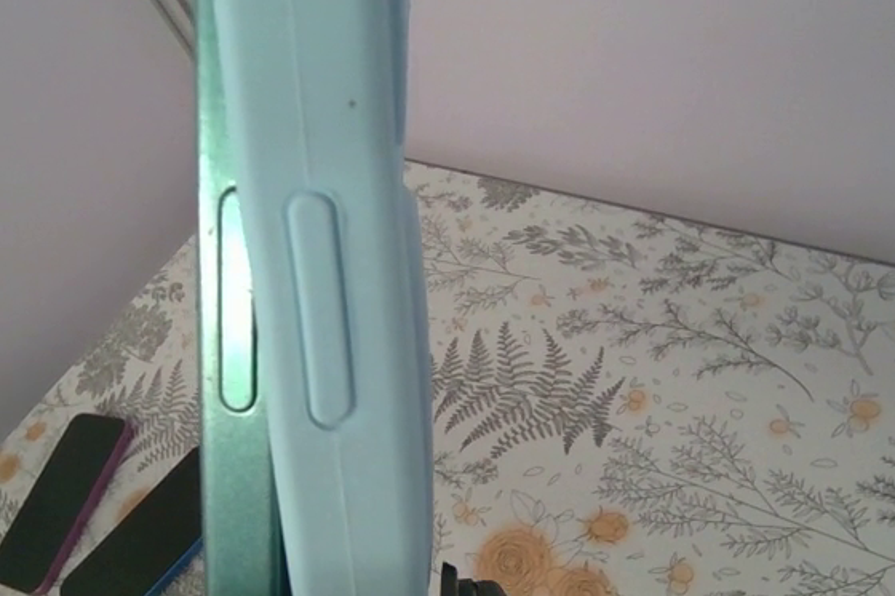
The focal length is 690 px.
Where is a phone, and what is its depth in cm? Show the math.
Location: (72, 480)
Endpoints: (13, 587), (108, 418)
Apparent span = sqrt((108 - 13)**2 + (587 - 418)**2) = 194 px
Actual span ~ 14.4 cm
Depth = focal length * actual span / apparent span = 690 * 14.4 / 194 = 51.2 cm
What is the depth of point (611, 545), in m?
0.369
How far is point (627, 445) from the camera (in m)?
0.398
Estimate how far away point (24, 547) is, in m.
0.527
